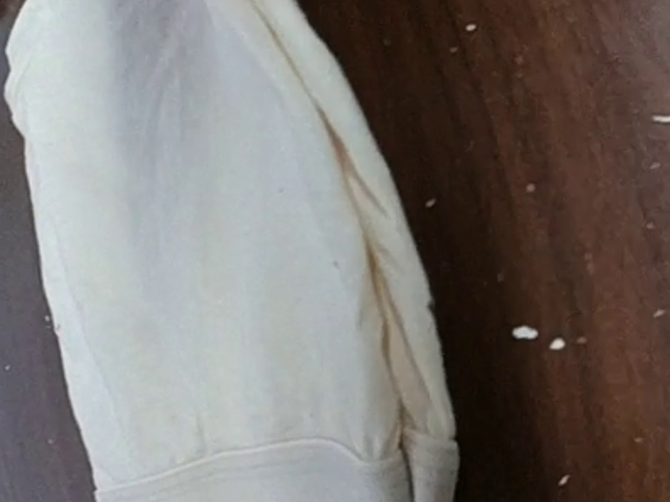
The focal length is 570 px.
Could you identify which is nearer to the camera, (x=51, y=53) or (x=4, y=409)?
(x=51, y=53)

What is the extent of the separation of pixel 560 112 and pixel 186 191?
0.338 ft

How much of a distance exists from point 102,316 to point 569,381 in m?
0.15

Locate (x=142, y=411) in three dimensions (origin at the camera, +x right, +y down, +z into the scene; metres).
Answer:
(-0.062, 0.050, 0.171)

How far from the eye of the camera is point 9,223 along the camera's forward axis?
0.25 m

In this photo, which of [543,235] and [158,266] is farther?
[158,266]

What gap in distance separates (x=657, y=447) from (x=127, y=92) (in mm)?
183

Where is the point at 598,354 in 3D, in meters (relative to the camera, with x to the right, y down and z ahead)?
(0.051, 0.020, 0.101)

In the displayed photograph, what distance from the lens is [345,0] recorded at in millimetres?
140

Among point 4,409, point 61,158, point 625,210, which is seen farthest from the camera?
point 4,409

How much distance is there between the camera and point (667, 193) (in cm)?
9.4

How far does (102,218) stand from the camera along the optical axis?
0.603 feet

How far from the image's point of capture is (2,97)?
0.890 feet

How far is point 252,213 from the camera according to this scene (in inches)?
5.59

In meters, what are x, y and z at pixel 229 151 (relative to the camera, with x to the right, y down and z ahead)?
(-0.028, -0.026, 0.149)

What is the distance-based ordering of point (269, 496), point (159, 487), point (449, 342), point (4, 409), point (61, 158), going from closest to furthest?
point (449, 342) → point (269, 496) → point (159, 487) → point (61, 158) → point (4, 409)

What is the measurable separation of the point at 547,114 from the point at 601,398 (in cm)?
5.9

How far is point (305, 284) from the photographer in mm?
130

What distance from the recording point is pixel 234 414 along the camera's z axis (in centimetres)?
14.7

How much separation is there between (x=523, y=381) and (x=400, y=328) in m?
0.03

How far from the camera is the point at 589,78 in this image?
4.07 inches

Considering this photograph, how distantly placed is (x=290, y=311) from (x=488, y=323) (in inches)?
1.82

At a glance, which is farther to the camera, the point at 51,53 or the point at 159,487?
the point at 51,53
